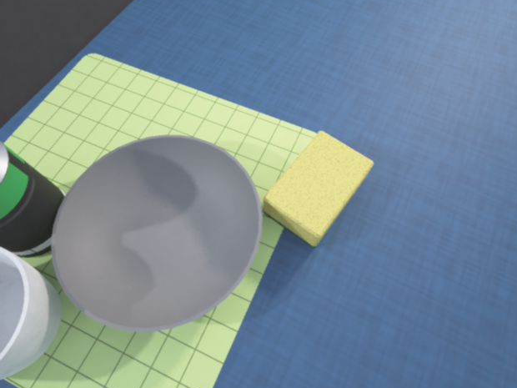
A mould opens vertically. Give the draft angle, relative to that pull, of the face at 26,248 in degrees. about 0°
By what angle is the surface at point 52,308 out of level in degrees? about 78°
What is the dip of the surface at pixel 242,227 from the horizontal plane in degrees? about 42°
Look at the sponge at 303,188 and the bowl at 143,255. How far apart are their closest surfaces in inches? about 0.3 inches
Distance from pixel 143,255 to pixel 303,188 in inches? about 6.6 inches
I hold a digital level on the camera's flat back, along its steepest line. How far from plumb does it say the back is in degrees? about 65°
